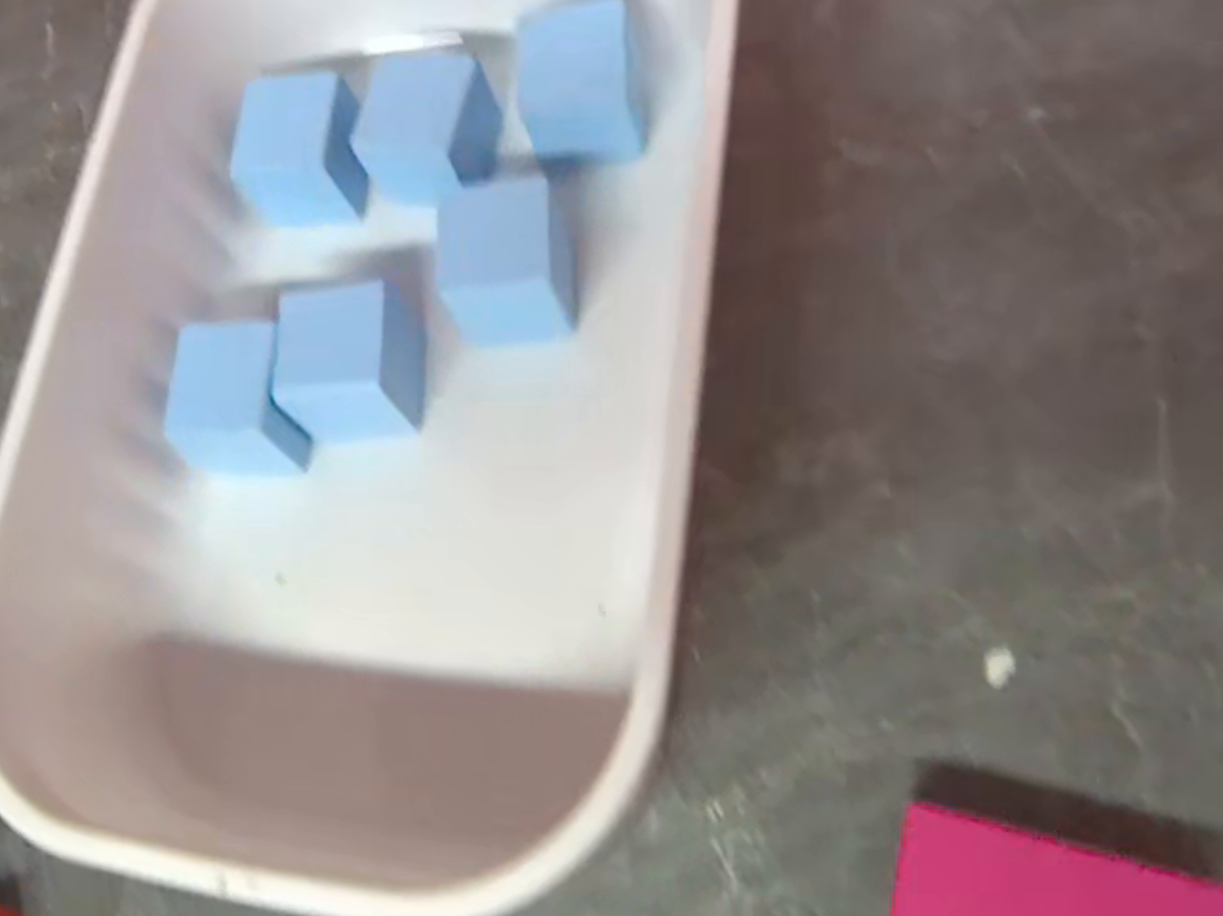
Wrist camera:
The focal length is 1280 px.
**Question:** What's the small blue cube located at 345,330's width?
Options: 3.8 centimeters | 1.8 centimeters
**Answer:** 3.8 centimeters

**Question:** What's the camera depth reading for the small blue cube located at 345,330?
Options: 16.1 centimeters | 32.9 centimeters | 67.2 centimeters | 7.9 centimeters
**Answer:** 32.9 centimeters

